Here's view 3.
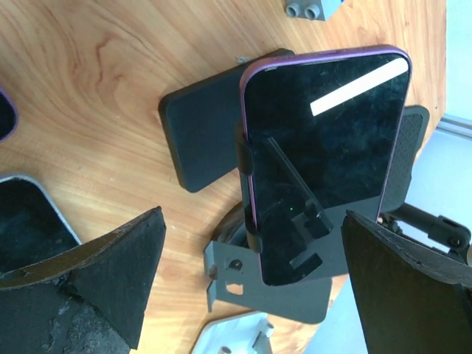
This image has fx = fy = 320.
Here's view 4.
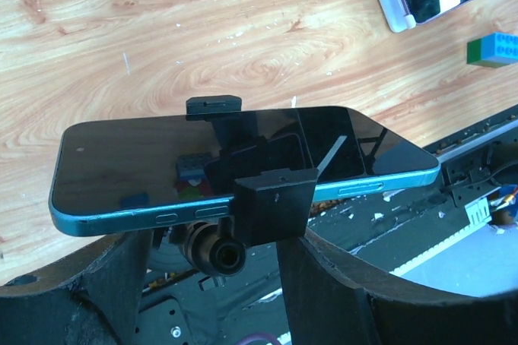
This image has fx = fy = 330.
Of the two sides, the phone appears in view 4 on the left.
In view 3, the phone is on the right.
